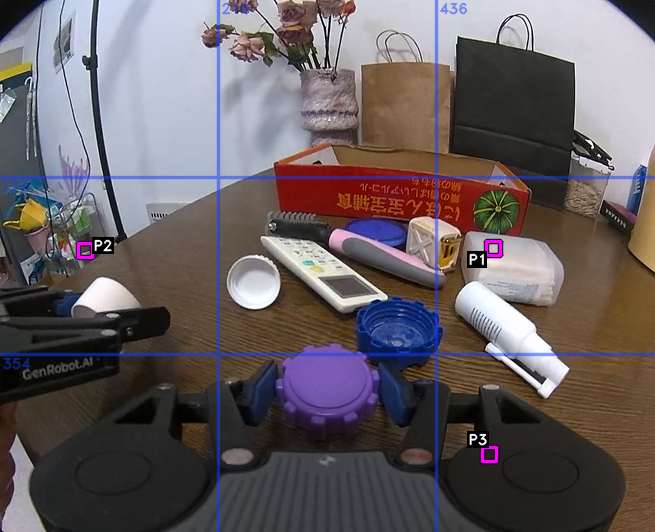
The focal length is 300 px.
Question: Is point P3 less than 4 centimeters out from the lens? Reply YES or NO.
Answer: NO

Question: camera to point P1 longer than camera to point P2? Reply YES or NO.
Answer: NO

